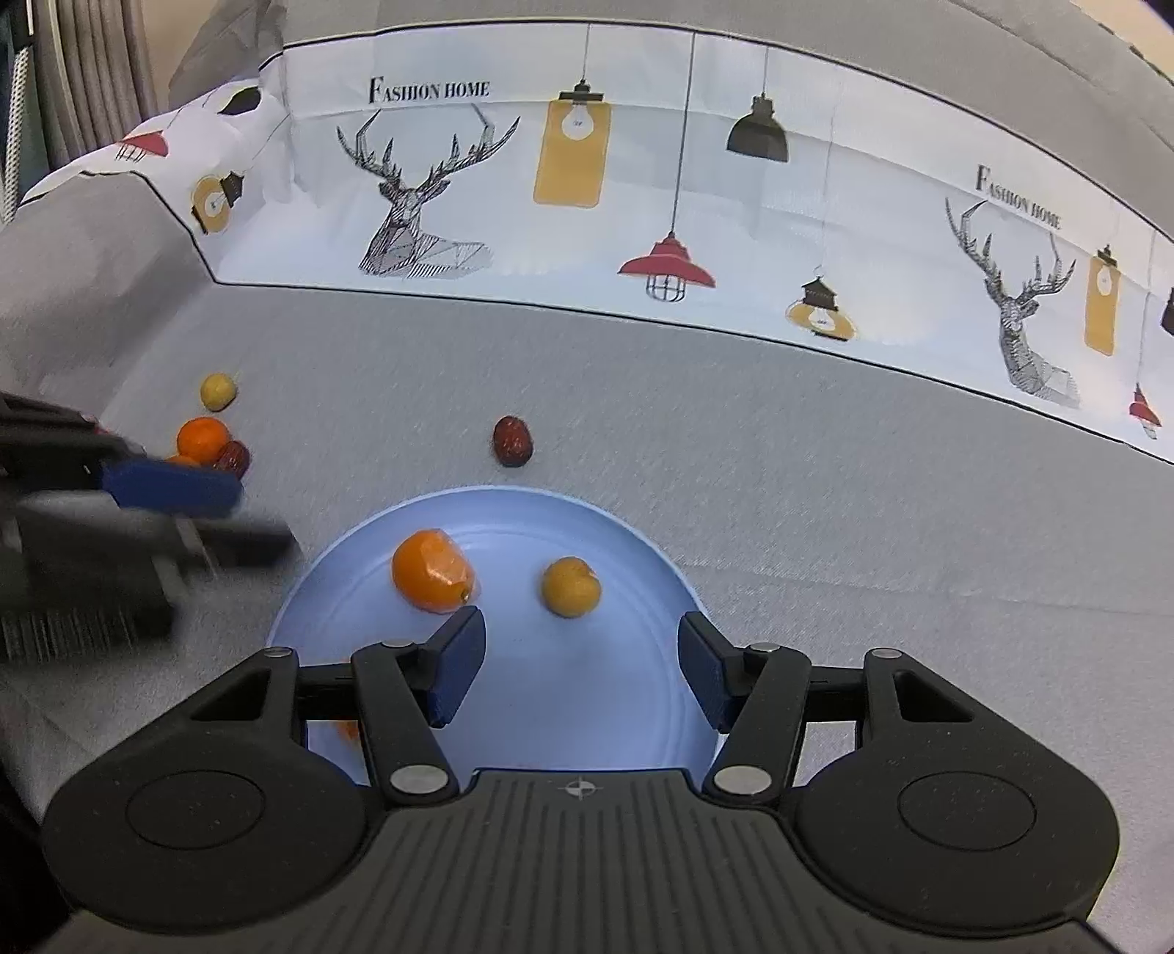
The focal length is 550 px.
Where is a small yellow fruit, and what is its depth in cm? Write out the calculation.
Location: (570, 585)
Opposite edges: (555, 561), (582, 615)
Apparent size = √((582 - 555)² + (615 - 561)²) = 60 px
Actual size ≈ 2.7 cm
Depth = focal length · actual size / apparent size = 550 · 2.7 / 60 = 24.8 cm
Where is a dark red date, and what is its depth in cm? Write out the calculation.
Location: (511, 441)
Opposite edges: (512, 415), (512, 467)
Apparent size = 467 - 415 = 52 px
Actual size ≈ 3.0 cm
Depth = focal length · actual size / apparent size = 550 · 3.0 / 52 = 31.7 cm
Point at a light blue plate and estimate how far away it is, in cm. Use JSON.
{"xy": [646, 558], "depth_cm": 25.2}
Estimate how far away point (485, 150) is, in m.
0.441
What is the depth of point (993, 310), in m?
0.415
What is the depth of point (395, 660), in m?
0.092
